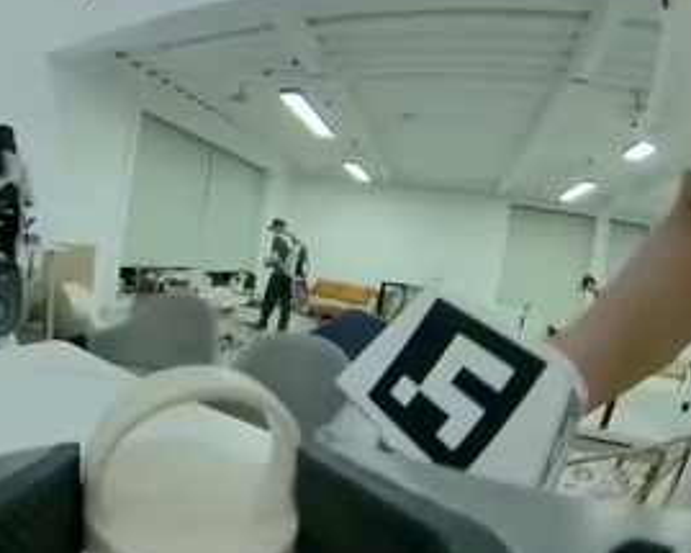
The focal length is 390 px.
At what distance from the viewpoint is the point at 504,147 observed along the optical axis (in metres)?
4.857

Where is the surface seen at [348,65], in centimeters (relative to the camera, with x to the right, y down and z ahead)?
(11.7, -182.1, 323.1)

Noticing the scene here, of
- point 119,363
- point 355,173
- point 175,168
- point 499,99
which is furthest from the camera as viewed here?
point 355,173

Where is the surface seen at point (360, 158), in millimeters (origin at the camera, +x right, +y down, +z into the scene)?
(270, -1664, 5562)

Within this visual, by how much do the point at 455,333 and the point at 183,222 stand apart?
16.594 ft

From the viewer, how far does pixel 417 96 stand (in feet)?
12.339

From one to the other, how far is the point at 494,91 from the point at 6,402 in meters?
4.044

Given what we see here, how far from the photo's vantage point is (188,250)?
490.5 centimetres

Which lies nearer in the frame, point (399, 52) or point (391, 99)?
point (399, 52)

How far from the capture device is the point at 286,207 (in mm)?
6097

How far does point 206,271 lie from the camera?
5.426 metres

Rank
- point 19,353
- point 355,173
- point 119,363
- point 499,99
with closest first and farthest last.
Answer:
point 19,353 < point 119,363 < point 499,99 < point 355,173

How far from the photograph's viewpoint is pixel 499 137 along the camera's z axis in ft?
15.087

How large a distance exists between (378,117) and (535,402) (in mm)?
4715

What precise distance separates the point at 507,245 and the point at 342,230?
2382mm

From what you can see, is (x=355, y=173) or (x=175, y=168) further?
(x=355, y=173)

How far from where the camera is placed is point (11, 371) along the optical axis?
39.8cm

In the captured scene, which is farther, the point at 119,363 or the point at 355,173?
the point at 355,173

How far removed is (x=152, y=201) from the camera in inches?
158.62

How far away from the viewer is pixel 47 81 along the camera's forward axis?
91.07 inches

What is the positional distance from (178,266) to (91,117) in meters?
2.352

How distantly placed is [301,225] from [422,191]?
1.867 m

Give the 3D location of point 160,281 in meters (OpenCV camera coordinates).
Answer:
(-2.046, 0.074, 4.007)
